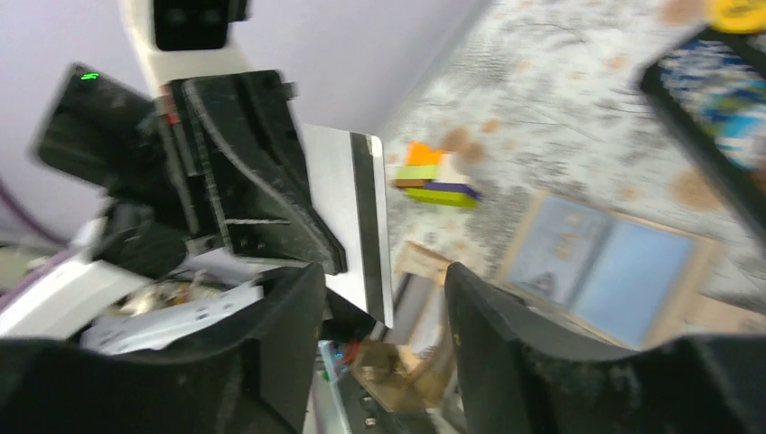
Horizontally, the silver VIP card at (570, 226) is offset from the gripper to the right.
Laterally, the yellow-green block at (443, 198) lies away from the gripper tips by 67 mm to the right.
